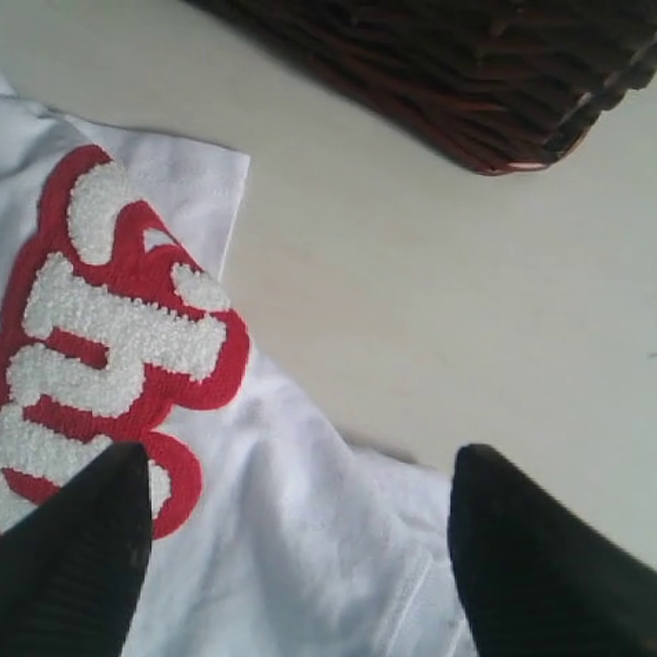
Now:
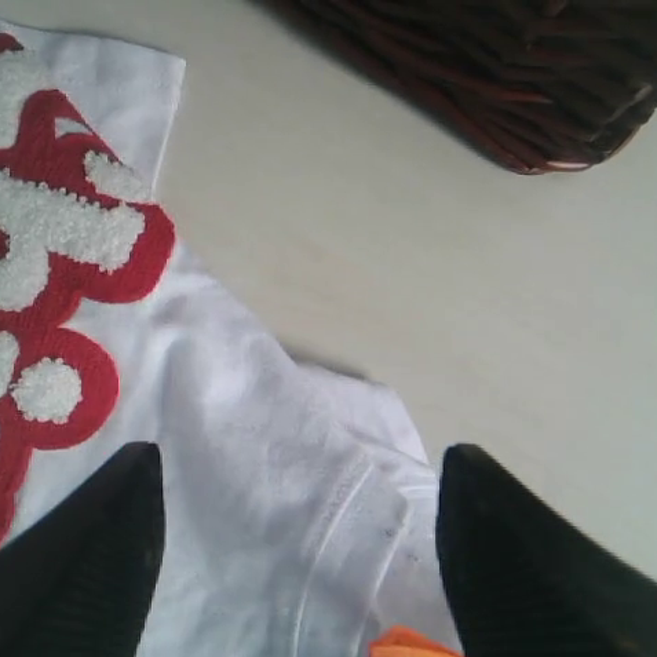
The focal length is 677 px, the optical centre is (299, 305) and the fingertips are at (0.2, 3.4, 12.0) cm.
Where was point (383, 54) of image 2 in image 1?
[356, 74]
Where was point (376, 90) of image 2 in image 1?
[354, 106]
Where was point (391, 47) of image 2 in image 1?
[362, 68]
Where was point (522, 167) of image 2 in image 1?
[486, 169]
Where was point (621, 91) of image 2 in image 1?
[566, 98]
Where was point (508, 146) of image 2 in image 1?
[473, 151]
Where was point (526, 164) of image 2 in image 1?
[490, 166]
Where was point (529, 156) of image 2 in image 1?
[492, 159]
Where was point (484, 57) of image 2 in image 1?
[443, 73]
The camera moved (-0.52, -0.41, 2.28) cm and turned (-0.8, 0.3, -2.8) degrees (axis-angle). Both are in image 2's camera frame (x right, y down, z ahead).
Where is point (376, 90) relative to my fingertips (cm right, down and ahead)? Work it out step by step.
In image 1: (354, 106)
Lens distortion: small, but the point shifts too little to triangulate reliably
Depth ≈ 26.3 cm
Right of the camera = (x - centre x) · depth / focal length = (376 - 299) · 26.3 / 677 = 3.0 cm
Down from the camera = (y - centre y) · depth / focal length = (90 - 305) · 26.3 / 677 = -8.4 cm
From the fingertips = (right, down, depth) - fingertips = (3.0, -8.4, 26.3) - (0.2, 3.4, 12.0) = (2.8, -11.8, 14.3) cm
Is that point where the fingertips would close? no
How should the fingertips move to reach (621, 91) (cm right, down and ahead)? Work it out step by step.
In image 1: (566, 98)
Lens distortion: small
Without the rotation = (566, 98) rotated by (0.8, -0.3, 2.8) degrees = (573, 101)
Parallax in x = 573 - 621 = -48 px
Pixels from centre = 573 - 299 = 274 px
Depth = (focal length · move right - pixels from centre · move ahead) / parallax = (677 · (-0.52) - 274 · 2.28) / (-48) = (-352.04 - 624.72) / (-48) = -976.76 / (-48) = 20.3 cm
Right of the camera = (x - centre x) · depth / focal length = (621 - 299) · 20.3 / 677 = 9.7 cm
Down from the camera = (y - centre y) · depth / focal length = (91 - 305) · 20.3 / 677 = -6.4 cm
From the fingertips = (right, down, depth) - fingertips = (9.7, -6.4, 20.3) - (0.2, 3.4, 12.0) = (9.5, -9.8, 8.3) cm
Is that point where the fingertips would close? no
